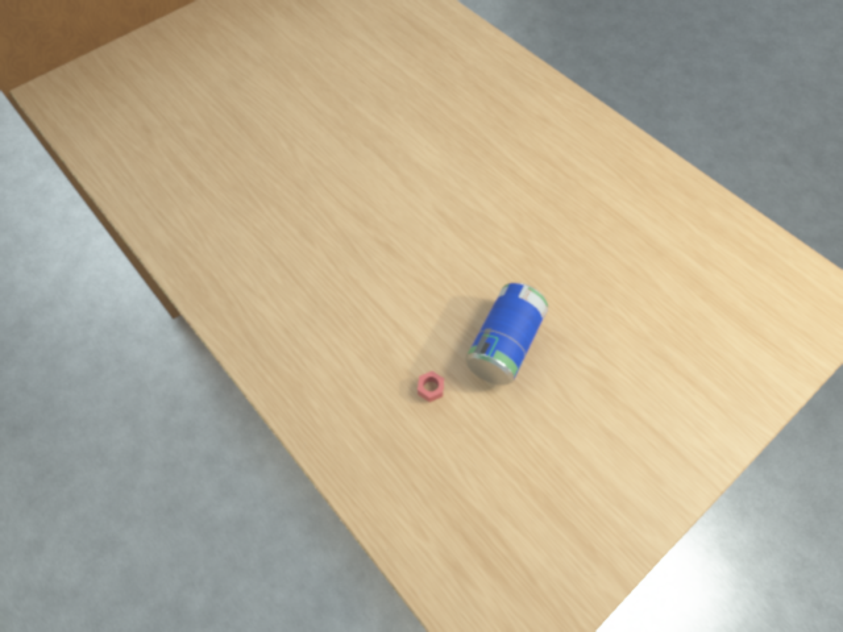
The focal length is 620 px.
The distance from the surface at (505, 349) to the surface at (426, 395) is 114 mm.
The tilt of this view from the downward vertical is 29°.
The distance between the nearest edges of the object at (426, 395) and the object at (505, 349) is 33 mm.
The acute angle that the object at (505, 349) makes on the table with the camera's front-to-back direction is 28°.
